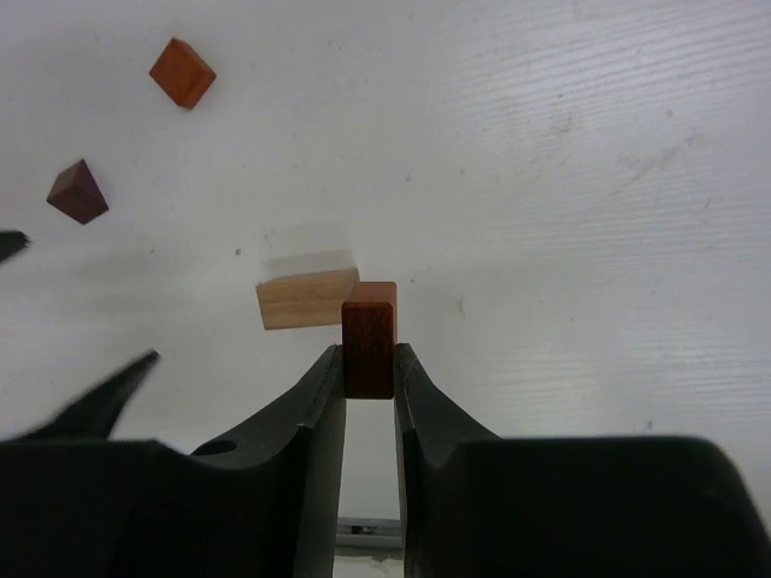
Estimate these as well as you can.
**Turn the image upside down: which of the narrow red-brown block at x=370, y=304 or the dark brown cube at x=76, y=195 would now appear lower?**
the dark brown cube

**If you spun the picture half a turn, which of the dark brown cube at x=76, y=195 or the narrow red-brown block at x=370, y=304 would sit lower in the frame?**
the dark brown cube

**To spot the dark brown cube at x=76, y=195 near the beginning of an edge-to-edge sweep of the photo, should the sweep begin at the left or right edge?**
left

**Someone directly behind the camera, looking where it looks, wants to face the dark brown cube at x=76, y=195. Should they turn right or left?**
left

